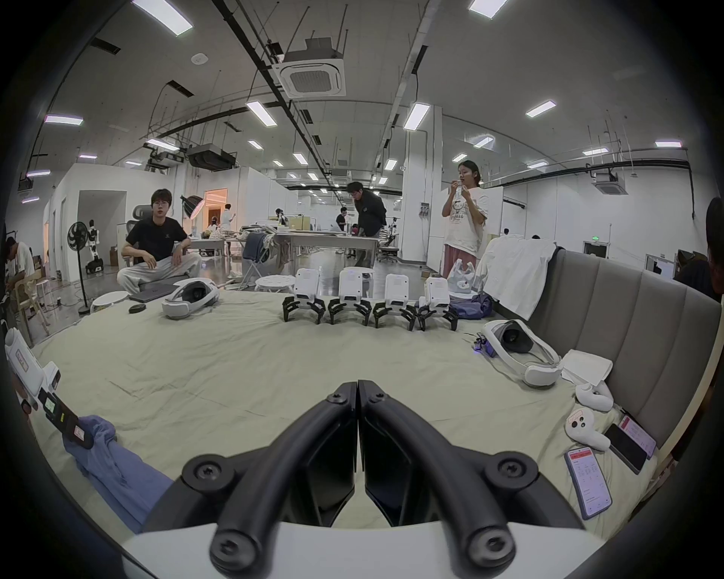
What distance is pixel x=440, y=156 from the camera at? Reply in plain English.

From the lens, pixel x=440, y=156 is about 5280 millimeters away.

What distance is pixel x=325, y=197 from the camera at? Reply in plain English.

From the lens, pixel x=325, y=197 is about 7640 millimeters away.

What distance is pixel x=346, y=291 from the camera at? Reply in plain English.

From the lens, pixel x=346, y=291 is about 781 millimeters away.

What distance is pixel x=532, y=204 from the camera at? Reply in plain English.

From the lens, pixel x=532, y=204 is about 5854 millimeters away.

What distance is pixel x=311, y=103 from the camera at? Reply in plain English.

From the lens, pixel x=311, y=103 is about 4849 millimeters away.

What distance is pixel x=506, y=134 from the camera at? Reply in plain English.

From the lens, pixel x=506, y=134 is about 5007 millimeters away.

